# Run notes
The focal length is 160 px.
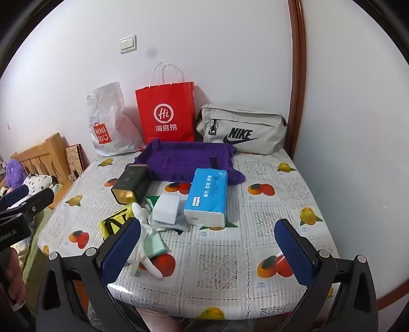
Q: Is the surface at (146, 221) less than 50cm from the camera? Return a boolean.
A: True
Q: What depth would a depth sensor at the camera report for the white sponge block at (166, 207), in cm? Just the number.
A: 32.4
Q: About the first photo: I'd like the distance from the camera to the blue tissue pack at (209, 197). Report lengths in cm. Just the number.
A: 35.0
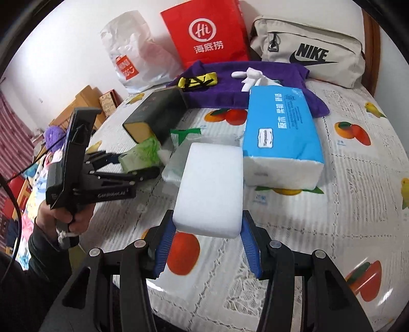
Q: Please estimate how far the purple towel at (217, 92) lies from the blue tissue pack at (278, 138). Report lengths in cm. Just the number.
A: 18.3
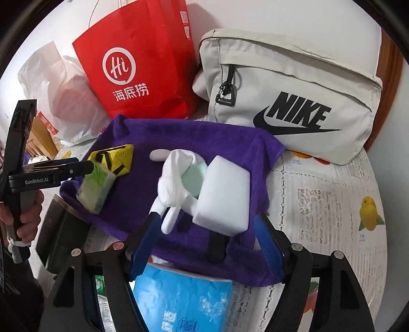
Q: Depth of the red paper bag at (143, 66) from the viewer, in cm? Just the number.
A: 21.3
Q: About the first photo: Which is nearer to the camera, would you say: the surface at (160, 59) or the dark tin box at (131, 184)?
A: dark tin box at (131, 184)
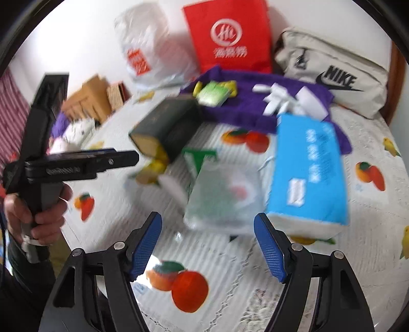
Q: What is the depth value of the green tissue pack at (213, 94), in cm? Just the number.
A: 28.9
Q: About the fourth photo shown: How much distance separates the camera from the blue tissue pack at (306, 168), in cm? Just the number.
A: 13.7
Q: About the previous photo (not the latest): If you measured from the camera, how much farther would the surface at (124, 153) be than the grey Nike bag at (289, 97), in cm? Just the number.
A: 7.6
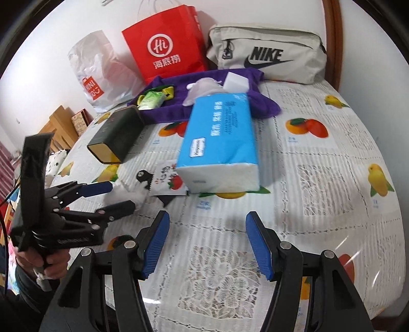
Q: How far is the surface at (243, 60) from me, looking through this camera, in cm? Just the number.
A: 34.2
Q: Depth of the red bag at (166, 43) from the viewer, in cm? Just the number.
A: 34.9
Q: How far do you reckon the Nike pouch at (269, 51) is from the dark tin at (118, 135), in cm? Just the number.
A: 42.0
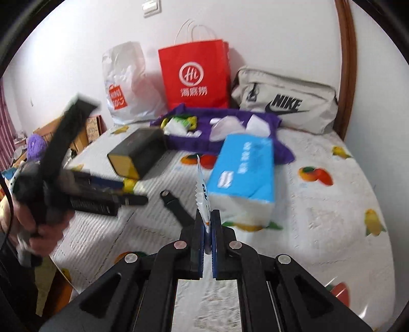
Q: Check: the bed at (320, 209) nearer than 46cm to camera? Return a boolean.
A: True
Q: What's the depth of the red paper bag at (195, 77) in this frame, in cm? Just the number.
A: 45.3
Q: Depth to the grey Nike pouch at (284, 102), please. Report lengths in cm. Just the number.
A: 39.2
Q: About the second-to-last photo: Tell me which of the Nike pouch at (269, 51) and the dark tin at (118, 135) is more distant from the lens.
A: Nike pouch
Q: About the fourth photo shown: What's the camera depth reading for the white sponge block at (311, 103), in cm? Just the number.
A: 21.3
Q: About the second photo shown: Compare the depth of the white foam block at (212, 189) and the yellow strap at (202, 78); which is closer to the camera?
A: white foam block
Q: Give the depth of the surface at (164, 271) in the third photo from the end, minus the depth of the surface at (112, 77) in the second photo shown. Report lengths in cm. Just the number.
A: -49.2
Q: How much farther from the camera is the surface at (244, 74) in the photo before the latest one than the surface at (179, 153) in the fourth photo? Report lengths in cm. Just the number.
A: 9.2
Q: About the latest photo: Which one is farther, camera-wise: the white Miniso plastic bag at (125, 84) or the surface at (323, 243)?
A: white Miniso plastic bag at (125, 84)
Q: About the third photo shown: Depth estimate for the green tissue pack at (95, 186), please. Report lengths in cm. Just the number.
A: 19.6
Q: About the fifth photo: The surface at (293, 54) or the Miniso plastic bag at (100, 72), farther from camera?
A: Miniso plastic bag at (100, 72)
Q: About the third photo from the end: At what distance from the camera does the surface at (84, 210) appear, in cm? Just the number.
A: 23.6
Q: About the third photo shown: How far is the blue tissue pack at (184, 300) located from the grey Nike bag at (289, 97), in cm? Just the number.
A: 25.4
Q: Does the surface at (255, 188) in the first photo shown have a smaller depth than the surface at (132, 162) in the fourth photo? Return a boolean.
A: False
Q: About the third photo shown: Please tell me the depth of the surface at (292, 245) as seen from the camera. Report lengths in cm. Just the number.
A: 7.2
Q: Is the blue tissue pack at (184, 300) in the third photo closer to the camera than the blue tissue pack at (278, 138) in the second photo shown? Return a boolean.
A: True
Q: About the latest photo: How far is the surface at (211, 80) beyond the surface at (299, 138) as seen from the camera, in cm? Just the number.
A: 7.4
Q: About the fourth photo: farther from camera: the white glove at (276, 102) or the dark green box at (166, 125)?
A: white glove
